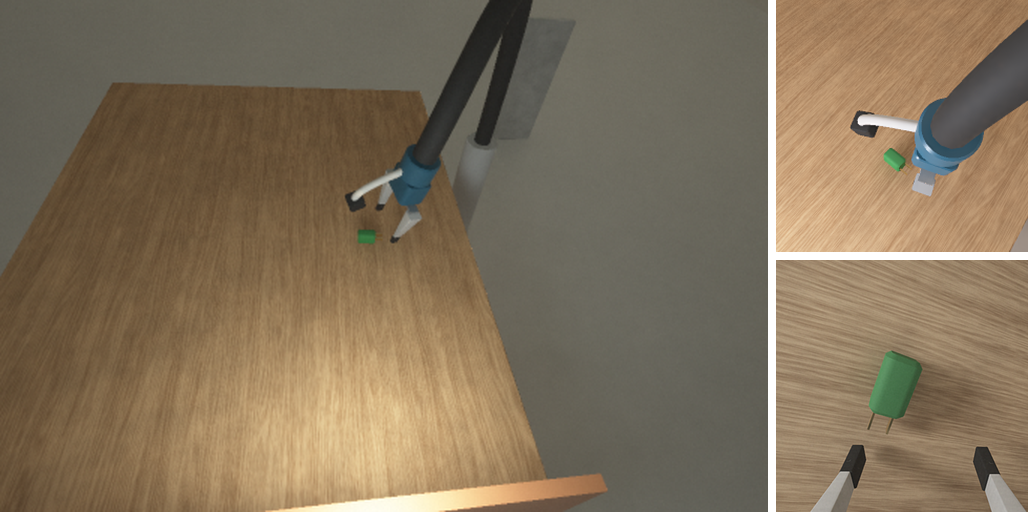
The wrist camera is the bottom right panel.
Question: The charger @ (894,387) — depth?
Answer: approx. 0.096 m

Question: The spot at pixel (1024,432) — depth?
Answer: approx. 0.149 m

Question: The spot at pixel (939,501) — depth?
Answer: approx. 0.161 m

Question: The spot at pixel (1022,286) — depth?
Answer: approx. 0.112 m

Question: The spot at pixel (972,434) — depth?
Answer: approx. 0.143 m

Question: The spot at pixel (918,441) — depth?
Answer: approx. 0.139 m

